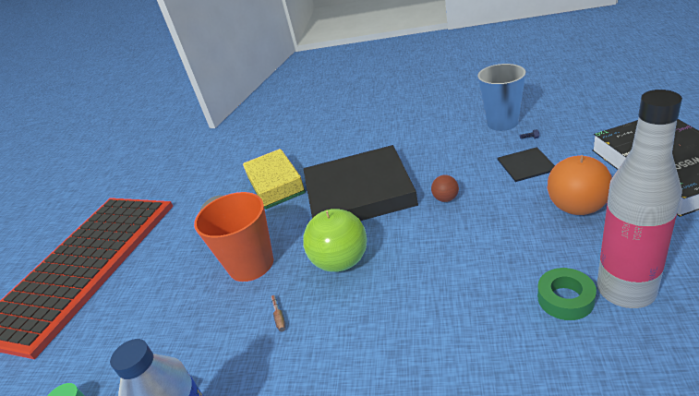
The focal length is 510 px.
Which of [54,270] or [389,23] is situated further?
[389,23]

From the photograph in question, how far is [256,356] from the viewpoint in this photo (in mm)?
580

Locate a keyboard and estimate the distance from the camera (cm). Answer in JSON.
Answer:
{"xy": [67, 278], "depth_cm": 73.7}

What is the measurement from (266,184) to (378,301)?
0.290 m

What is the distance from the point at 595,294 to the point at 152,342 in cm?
51.3

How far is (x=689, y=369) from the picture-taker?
465mm

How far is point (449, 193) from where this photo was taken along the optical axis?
2.314ft

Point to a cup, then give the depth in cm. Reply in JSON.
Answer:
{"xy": [501, 95], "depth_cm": 80.2}

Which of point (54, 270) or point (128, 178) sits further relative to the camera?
point (128, 178)

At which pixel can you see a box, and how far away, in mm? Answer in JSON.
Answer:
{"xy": [361, 185], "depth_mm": 758}

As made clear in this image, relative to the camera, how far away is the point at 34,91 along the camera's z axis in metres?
1.494

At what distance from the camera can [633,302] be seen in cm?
52.3

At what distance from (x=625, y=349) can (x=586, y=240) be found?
0.158 m

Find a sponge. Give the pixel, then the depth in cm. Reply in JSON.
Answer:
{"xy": [274, 178], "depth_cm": 80.7}

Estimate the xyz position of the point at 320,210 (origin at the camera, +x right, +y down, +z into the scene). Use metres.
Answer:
(-0.040, 0.017, 0.729)

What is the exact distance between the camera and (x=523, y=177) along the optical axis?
733mm

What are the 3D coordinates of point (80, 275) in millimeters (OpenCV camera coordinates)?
(-380, 110, 735)

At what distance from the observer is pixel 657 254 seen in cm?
48.2

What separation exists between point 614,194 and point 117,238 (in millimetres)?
686

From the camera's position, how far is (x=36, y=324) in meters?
0.675

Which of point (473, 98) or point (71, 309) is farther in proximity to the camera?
point (473, 98)
